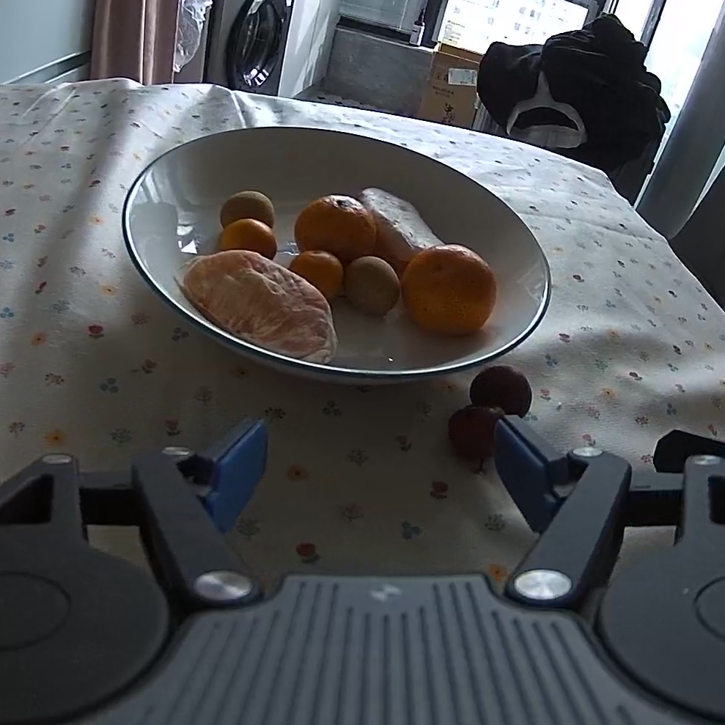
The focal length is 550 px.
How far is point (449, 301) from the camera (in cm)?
23.5
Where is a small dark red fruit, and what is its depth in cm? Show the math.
Pixel: (505, 388)
Edges: (473, 381), (531, 396)
Size in the image = √((531 − 473)² + (396 − 381)²) = 60 px
Actual size ≈ 2.5 cm
Distance from the camera = focal length × actual size ÷ size in the image = 550 × 2.5 ÷ 60 = 22.9 cm
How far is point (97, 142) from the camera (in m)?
0.34
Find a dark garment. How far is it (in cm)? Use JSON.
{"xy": [594, 67], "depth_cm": 105.5}
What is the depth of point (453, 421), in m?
0.21
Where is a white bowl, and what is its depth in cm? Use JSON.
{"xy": [175, 199], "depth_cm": 26.1}
